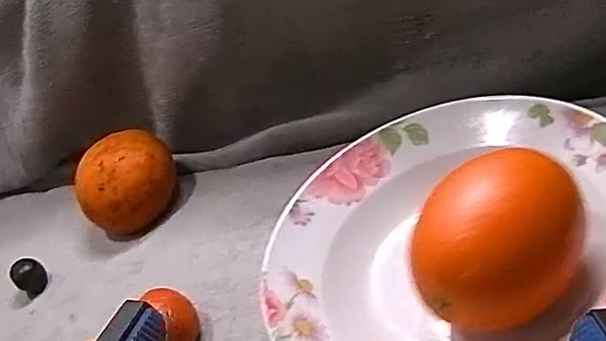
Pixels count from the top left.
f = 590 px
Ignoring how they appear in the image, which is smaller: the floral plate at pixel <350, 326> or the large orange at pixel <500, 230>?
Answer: the large orange
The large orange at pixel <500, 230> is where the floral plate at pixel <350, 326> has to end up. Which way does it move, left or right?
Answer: right
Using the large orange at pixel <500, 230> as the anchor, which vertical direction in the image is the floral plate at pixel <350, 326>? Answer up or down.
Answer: down
